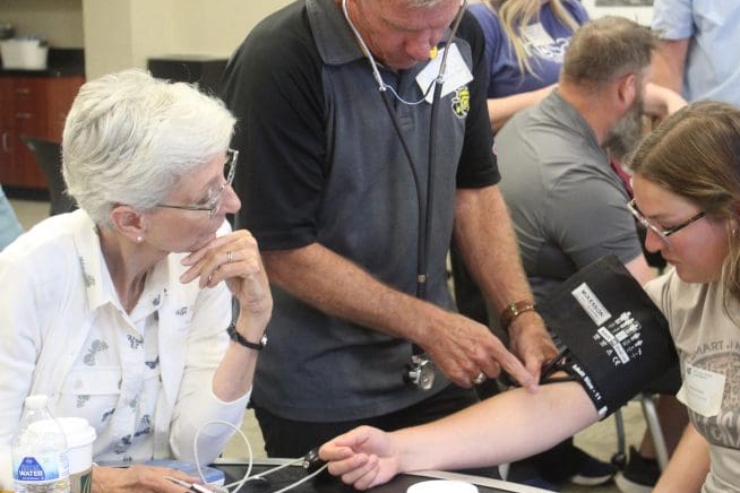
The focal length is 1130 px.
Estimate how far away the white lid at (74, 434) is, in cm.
140.7
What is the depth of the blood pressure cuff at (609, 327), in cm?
188.5
